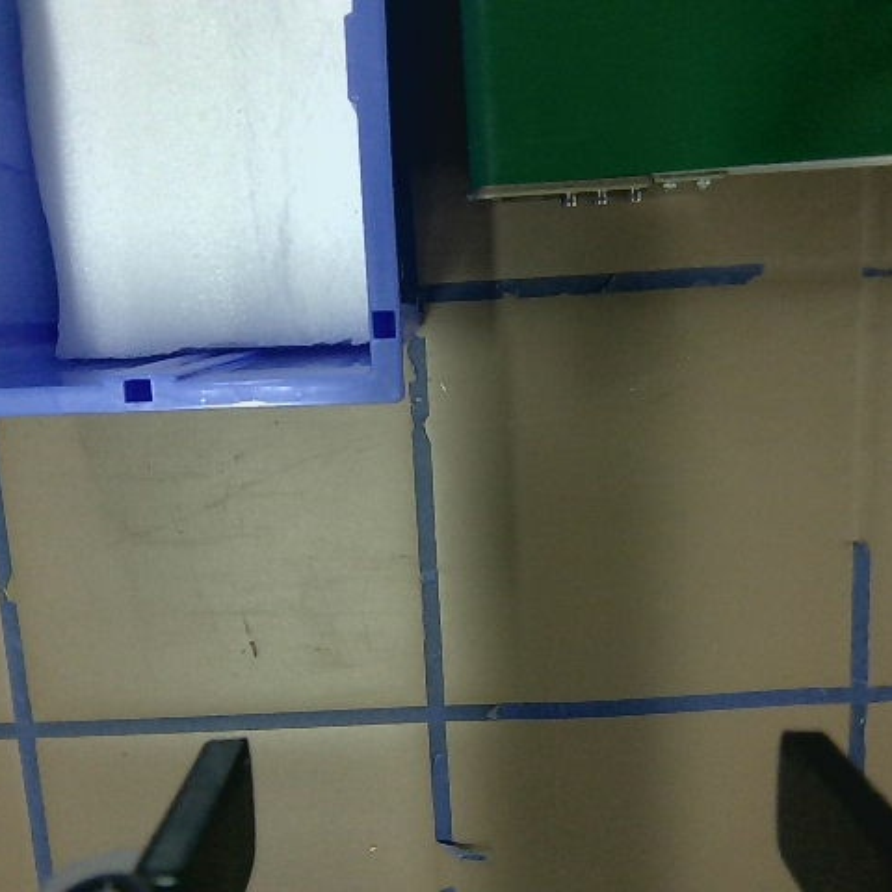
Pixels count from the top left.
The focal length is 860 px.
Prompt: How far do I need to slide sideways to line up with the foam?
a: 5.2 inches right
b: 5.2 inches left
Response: b

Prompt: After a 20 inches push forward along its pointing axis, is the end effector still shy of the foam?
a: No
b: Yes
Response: a

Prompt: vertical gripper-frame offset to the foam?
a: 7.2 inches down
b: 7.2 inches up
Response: b

